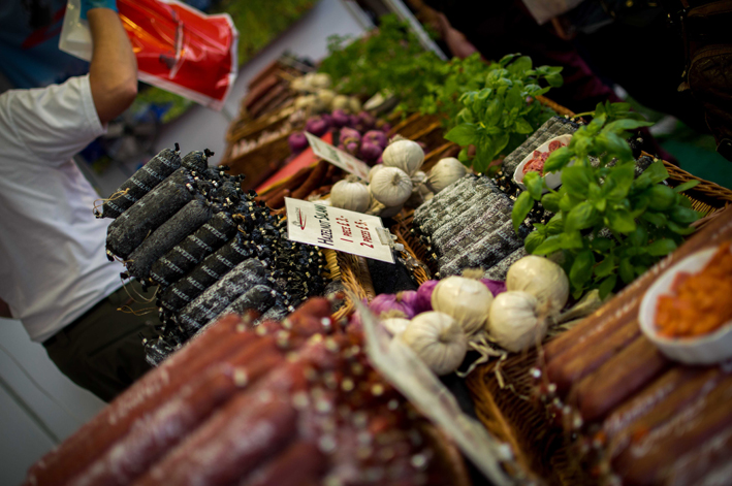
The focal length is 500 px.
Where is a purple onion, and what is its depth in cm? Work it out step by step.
Pixel: (390, 305)
Edge pixels: (371, 301), (413, 310)
Apparent span = sqrt((413 - 371)^2 + (310 - 301)^2) = 43 px
Physical span ≈ 4.8 cm
Distance from the camera = focal length * physical span / apparent span = 500 * 4.8 / 43 = 55.8 cm
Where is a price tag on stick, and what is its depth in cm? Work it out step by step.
Pixel: (338, 229)
Edge pixels: (287, 214), (391, 247)
Apparent span = sqrt((391 - 287)^2 + (247 - 214)^2) = 109 px
Physical span ≈ 14.0 cm
Distance from the camera = focal length * physical span / apparent span = 500 * 14.0 / 109 = 64.2 cm
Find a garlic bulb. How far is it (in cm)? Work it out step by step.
Pixel: (437, 341)
Edge pixels: (412, 319), (460, 362)
Apparent span = sqrt((460 - 412)^2 + (362 - 319)^2) = 64 px
Physical span ≈ 6.2 cm
Distance from the camera = focal length * physical span / apparent span = 500 * 6.2 / 64 = 48.4 cm
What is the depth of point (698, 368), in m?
0.364
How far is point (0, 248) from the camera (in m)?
0.828
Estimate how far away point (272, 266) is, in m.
0.625
